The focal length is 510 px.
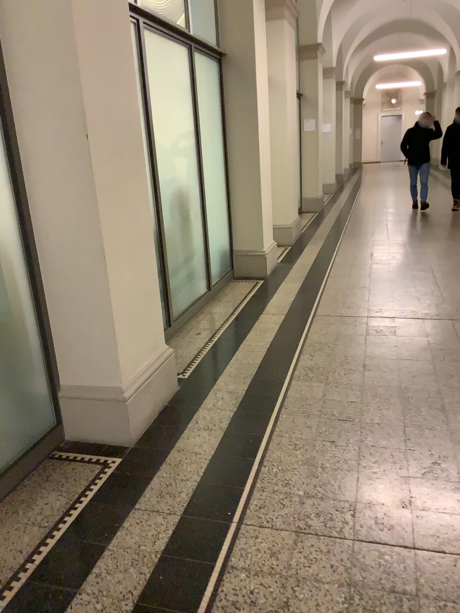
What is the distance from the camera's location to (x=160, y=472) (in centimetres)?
221

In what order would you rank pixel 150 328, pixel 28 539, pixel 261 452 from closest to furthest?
pixel 28 539
pixel 261 452
pixel 150 328

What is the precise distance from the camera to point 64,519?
6.41 ft

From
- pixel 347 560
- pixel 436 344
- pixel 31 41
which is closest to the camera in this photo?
pixel 347 560

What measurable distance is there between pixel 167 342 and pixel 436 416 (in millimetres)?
1768

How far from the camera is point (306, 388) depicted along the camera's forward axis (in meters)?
2.90

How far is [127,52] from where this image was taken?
7.70 ft

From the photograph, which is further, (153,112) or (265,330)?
(265,330)

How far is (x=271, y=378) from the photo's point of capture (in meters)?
3.05

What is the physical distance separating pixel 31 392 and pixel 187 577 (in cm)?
110

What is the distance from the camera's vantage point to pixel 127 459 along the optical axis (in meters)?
2.32

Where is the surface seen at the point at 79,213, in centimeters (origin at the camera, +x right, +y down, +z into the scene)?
(-64, -37, 218)

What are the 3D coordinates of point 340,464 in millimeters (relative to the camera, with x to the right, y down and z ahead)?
(476, 705, 2180)

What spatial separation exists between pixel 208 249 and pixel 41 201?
2558 millimetres

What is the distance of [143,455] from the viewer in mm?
2346

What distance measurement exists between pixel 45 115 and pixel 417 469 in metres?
2.11

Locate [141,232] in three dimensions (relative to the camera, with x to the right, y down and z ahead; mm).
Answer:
(-435, -335, 2533)

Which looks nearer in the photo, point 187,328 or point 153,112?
point 153,112

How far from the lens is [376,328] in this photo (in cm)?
370

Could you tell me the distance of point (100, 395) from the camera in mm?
2410

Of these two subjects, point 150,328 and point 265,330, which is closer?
point 150,328

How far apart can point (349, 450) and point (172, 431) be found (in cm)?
86

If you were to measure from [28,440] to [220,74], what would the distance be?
12.9ft
